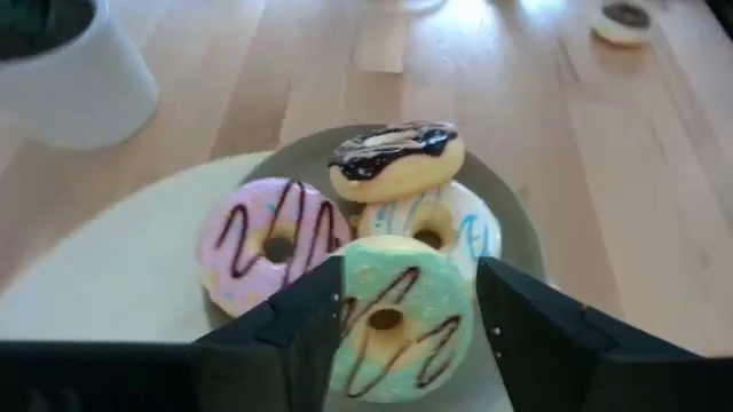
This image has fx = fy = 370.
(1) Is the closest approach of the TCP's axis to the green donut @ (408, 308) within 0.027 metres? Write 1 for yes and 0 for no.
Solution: 0
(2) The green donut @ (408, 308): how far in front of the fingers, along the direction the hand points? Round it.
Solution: Around 4 centimetres
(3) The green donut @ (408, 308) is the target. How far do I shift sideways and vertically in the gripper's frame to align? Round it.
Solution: Right by 1 centimetre, then down by 4 centimetres
